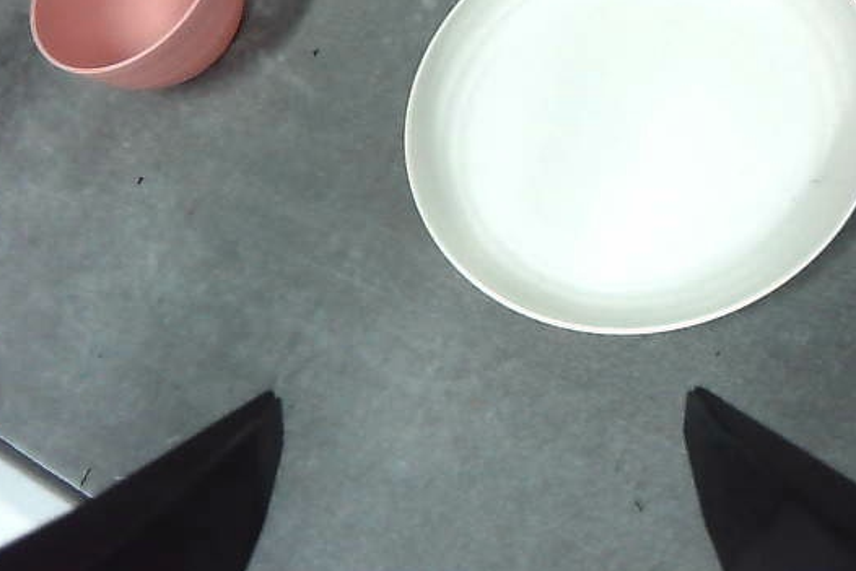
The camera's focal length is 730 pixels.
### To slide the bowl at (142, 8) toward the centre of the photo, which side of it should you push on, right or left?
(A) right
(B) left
B

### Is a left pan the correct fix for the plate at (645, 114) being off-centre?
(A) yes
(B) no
B

